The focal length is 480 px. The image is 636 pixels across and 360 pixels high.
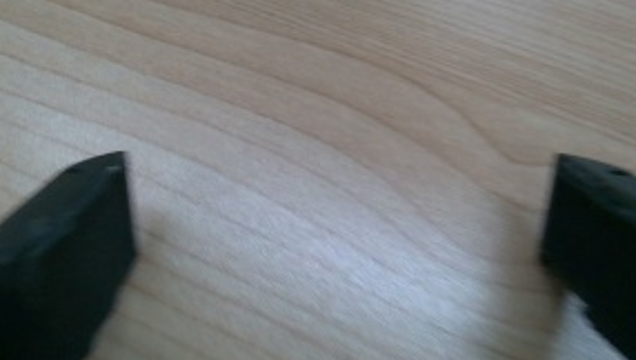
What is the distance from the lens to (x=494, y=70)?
123mm

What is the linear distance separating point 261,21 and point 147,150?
0.150ft

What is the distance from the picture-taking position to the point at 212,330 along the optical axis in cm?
9.6

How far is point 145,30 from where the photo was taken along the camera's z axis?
123 millimetres

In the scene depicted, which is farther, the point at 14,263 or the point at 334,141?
the point at 334,141

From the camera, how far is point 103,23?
12.3cm

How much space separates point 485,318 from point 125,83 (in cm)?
9.8

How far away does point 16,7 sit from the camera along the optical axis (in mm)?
124

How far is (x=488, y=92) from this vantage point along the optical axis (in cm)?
12.0

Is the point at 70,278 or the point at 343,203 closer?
the point at 70,278

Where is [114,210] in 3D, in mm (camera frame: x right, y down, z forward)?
(-33, 5, 78)

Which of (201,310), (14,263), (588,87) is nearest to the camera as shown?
(14,263)

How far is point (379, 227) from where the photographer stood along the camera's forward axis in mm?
105

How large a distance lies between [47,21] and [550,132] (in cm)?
13.1

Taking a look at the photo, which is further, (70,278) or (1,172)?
(1,172)

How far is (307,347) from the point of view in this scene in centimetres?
9.6

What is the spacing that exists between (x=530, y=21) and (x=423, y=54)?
0.032 m

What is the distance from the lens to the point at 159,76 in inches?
4.63

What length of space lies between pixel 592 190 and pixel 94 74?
0.110 meters

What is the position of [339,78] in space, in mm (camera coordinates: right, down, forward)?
(5, -25, 119)

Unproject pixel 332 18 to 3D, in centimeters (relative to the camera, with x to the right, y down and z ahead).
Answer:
(0.4, -4.3, 12.7)

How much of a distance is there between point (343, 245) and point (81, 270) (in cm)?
5.3

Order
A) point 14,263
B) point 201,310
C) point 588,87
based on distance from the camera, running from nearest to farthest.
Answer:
1. point 14,263
2. point 201,310
3. point 588,87
